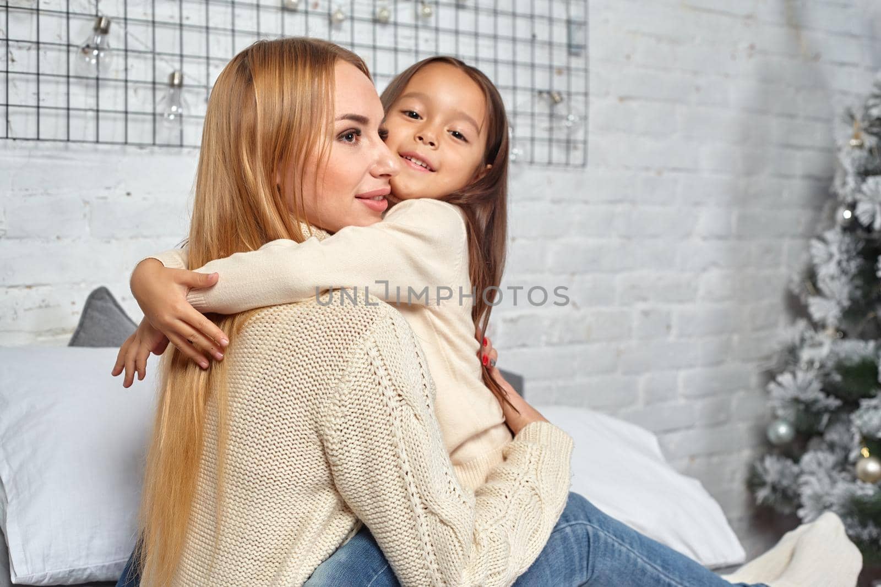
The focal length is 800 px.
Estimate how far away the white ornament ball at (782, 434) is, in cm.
213.5
